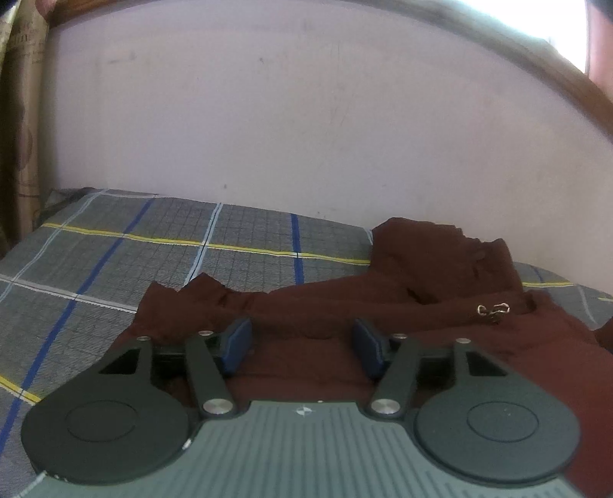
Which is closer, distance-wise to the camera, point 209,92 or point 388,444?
point 388,444

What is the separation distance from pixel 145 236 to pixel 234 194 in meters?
0.150

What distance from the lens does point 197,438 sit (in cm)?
5.0

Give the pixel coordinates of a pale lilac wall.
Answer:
(306, 115)

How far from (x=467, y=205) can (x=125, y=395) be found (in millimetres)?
465

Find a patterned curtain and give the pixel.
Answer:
[19,115]

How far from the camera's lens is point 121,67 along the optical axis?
11.38 inches

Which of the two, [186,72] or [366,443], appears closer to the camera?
[366,443]

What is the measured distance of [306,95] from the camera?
0.331 meters

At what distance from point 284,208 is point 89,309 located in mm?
293

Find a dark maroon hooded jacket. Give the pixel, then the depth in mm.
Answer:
(440,291), 236 mm

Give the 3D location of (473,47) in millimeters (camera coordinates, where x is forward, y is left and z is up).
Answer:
(267, -235, 302)

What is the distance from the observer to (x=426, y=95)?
31.7 cm

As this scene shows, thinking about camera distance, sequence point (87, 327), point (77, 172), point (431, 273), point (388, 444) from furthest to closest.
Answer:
1. point (77, 172)
2. point (431, 273)
3. point (87, 327)
4. point (388, 444)

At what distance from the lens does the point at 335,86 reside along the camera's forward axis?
1.059ft

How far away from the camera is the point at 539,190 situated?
0.361m

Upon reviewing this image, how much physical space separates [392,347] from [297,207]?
331 millimetres

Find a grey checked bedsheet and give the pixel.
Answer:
[115, 261]

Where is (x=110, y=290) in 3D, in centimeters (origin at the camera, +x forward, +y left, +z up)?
(22.0, 18.3, -2.7)

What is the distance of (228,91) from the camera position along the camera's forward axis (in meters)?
0.327

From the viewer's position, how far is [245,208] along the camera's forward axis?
394 mm
